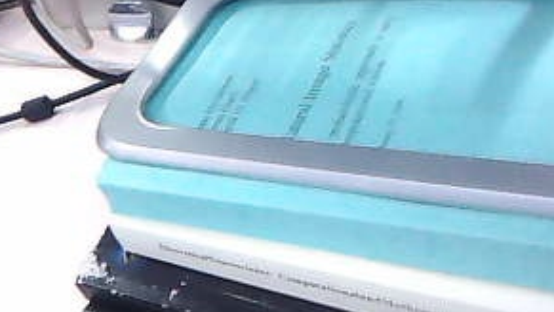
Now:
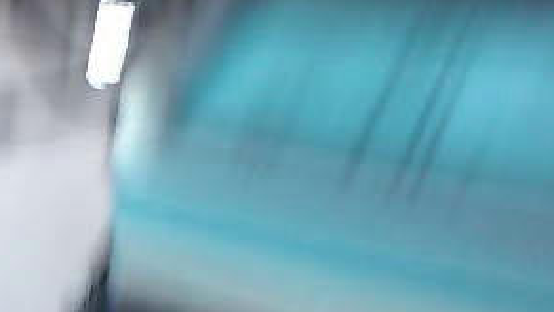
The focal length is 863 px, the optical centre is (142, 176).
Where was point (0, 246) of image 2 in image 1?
[42, 229]
